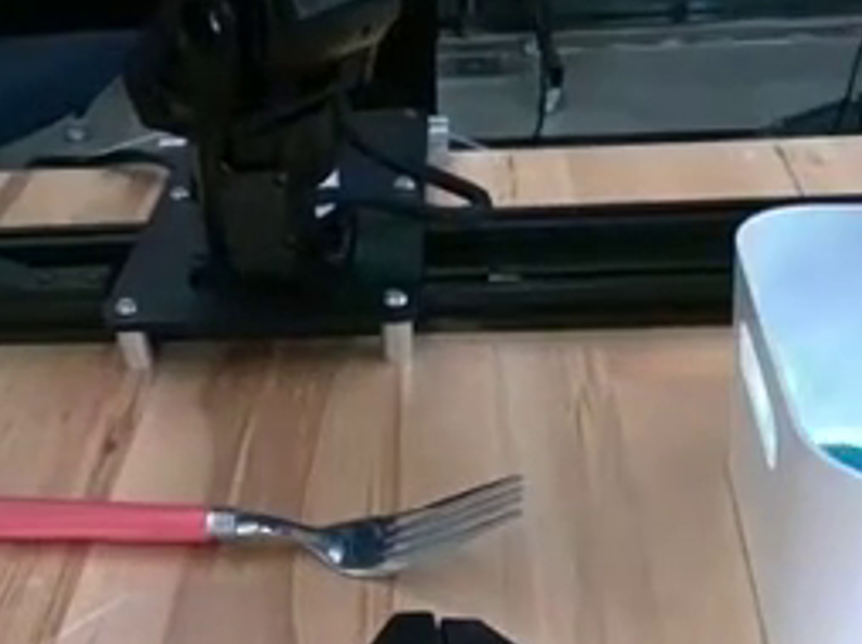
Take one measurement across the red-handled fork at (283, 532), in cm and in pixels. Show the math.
True size ≈ 15.5 cm
Edges: (32, 542), (504, 524)
Size in the image = √((504 − 32)² + (542 − 524)²) = 472 px
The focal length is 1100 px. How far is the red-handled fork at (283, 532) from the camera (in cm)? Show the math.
Depth = focal length × true size / size in the image = 1100 × 15.5 / 472 = 36.1 cm
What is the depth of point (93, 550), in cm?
35.9
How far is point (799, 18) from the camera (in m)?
3.245
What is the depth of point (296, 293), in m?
0.435
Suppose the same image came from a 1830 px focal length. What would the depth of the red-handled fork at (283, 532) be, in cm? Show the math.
Depth = focal length × true size / size in the image = 1830 × 15.5 / 472 = 60.1 cm
